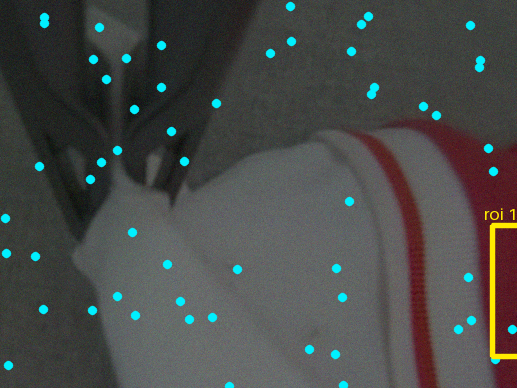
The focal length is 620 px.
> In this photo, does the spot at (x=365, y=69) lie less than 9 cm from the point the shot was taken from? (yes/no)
No.
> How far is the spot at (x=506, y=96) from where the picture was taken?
Around 17.0 cm.
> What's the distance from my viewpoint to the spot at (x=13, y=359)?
Estimated at 12.7 cm.
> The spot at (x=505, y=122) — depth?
Estimated at 17.1 cm.
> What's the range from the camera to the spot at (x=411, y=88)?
Roughly 16.5 cm from the viewpoint.
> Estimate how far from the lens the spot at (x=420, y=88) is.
Approximately 16.6 cm.
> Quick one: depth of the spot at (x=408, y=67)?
About 16.3 cm from the camera.
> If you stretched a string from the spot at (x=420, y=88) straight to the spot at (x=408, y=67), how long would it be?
It's about 0.6 cm.
